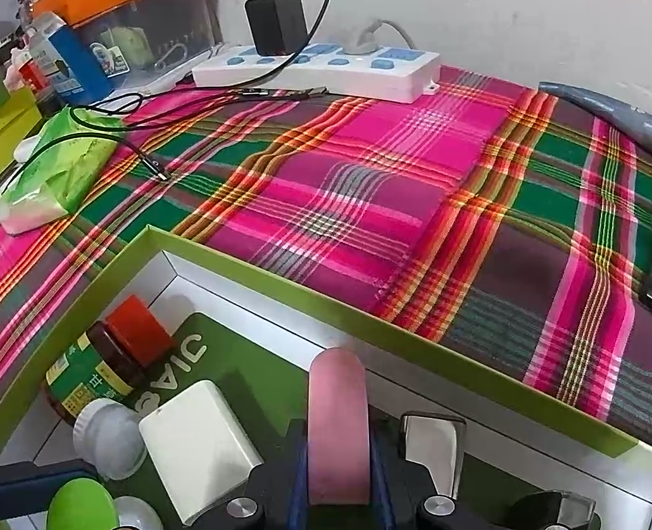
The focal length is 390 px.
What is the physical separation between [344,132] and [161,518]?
0.810 ft

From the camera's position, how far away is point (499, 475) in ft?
0.340

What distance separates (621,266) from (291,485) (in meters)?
0.185

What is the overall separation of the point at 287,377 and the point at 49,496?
0.100m

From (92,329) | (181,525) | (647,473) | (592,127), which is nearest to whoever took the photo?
(647,473)

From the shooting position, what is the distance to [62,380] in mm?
118

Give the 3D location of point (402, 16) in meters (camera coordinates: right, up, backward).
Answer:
(0.092, 0.325, -0.420)

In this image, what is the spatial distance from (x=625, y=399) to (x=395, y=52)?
31.5 centimetres

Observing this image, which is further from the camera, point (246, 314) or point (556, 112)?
point (556, 112)

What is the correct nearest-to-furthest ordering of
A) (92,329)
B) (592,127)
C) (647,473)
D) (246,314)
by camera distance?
(647,473) → (92,329) → (246,314) → (592,127)

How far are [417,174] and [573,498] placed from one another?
0.183 meters

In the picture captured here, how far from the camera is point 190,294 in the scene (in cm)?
17.6

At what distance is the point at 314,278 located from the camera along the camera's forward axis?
174 millimetres

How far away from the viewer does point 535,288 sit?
152 millimetres

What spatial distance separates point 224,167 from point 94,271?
4.14 inches

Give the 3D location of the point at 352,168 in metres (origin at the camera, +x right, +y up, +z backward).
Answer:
(0.015, 0.057, -0.223)

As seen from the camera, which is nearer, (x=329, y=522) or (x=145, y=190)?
(x=329, y=522)

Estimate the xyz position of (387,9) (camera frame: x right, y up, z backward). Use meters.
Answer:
(0.075, 0.335, -0.421)

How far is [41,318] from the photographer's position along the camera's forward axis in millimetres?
191

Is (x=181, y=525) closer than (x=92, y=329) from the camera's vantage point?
Yes

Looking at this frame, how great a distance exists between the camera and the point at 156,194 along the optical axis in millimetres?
247

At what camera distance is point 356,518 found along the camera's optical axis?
10.2 centimetres

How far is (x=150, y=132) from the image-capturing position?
0.331 metres
